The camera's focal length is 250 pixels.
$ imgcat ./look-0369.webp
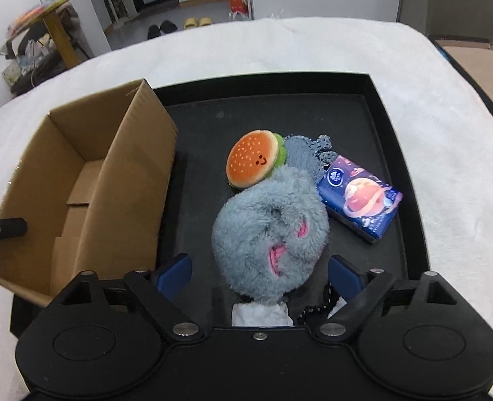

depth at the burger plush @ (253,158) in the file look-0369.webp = 21.0 cm
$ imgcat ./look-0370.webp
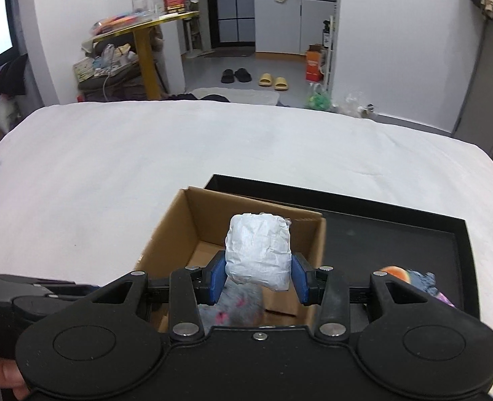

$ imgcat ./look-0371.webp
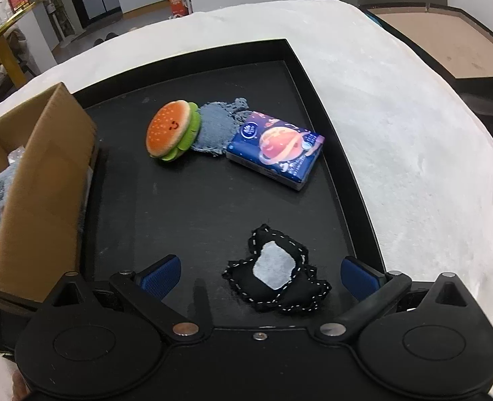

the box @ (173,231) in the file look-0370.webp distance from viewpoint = 25.5 cm
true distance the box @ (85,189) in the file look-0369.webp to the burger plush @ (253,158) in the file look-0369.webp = 20.7 cm
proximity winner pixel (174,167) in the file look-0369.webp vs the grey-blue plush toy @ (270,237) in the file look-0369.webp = the grey-blue plush toy @ (270,237) in the file look-0369.webp
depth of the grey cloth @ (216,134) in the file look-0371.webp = 22.4 cm
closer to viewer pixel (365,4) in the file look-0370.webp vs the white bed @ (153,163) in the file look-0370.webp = the white bed @ (153,163) in the file look-0370.webp
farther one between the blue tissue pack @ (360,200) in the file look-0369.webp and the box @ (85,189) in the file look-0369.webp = the box
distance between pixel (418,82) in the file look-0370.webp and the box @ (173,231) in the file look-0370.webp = 160.0 cm
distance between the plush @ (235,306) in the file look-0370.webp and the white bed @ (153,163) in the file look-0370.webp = 37.2 cm
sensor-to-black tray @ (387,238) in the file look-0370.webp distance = 32.1 cm
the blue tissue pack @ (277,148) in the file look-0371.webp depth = 20.3 cm
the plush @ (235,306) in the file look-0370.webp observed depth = 21.0 cm
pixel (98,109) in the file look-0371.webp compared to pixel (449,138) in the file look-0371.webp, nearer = pixel (449,138) in the file look-0371.webp
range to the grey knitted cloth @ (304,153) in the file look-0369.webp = 22.8 cm
